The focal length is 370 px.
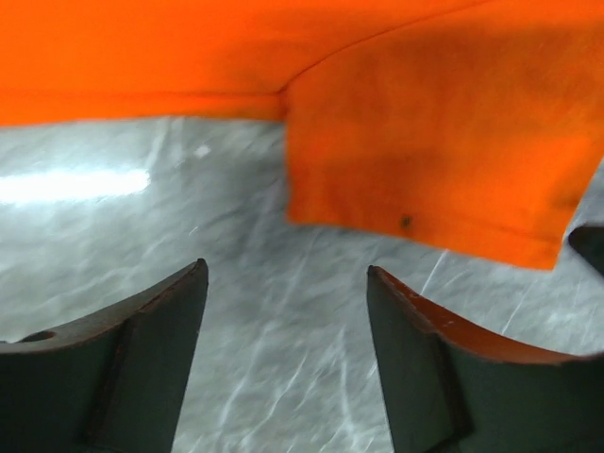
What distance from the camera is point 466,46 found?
0.152 metres

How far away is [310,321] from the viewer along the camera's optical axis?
0.208 m

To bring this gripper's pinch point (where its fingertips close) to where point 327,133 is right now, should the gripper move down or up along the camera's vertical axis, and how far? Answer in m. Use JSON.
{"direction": "up", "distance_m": 0.059}

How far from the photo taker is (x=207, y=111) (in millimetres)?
145

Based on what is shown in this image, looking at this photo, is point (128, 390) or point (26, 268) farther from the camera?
point (26, 268)

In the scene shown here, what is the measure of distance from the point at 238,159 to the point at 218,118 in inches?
0.79

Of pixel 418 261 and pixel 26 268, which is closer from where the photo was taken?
pixel 26 268

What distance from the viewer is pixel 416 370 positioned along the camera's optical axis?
0.085 metres

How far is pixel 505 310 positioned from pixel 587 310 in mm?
69

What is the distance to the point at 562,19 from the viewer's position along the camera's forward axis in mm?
155

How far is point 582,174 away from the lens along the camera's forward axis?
200 mm

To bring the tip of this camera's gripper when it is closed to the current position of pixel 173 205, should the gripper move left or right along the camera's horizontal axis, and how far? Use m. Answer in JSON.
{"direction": "left", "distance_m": 0.051}

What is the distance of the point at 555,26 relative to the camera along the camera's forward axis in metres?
0.156

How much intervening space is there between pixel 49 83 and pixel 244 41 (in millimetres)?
71

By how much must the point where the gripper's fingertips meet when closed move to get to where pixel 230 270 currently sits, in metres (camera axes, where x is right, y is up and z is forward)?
(-0.029, -0.003, 0.034)

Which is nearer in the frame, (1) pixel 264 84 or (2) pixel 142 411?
(2) pixel 142 411

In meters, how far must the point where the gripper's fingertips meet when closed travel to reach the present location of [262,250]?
0.036

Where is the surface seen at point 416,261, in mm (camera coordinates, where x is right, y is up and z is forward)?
(65, -18, 205)

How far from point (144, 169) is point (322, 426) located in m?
0.202

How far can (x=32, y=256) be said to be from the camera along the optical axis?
0.160m

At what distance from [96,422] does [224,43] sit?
125 millimetres

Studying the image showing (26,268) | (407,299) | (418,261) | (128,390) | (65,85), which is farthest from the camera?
(418,261)

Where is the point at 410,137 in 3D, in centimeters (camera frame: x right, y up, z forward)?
(5.0, 4.2, 16.9)

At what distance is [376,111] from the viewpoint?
160mm

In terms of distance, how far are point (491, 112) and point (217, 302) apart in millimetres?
162

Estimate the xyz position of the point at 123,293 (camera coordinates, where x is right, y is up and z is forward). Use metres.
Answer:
(-0.085, -0.031, 0.176)

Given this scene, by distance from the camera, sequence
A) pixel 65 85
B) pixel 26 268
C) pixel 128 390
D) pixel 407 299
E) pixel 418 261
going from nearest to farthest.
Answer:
1. pixel 128 390
2. pixel 407 299
3. pixel 65 85
4. pixel 26 268
5. pixel 418 261
